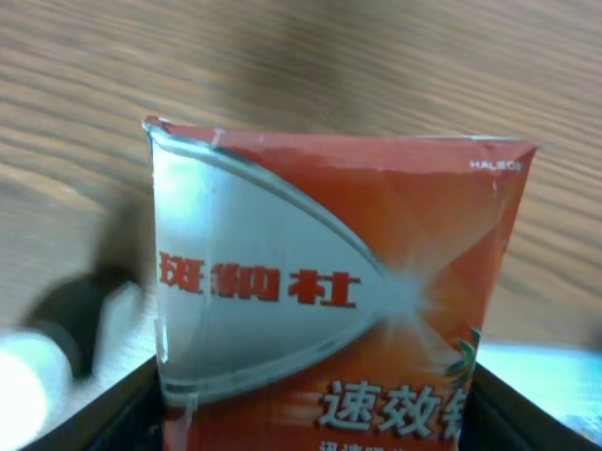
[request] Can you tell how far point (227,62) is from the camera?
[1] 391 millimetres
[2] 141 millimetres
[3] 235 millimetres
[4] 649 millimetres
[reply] [3] 235 millimetres
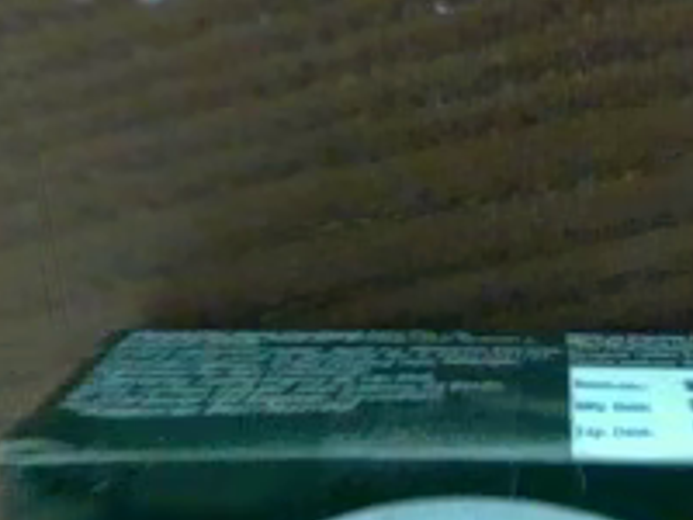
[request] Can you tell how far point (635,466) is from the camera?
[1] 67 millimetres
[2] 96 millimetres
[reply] [1] 67 millimetres
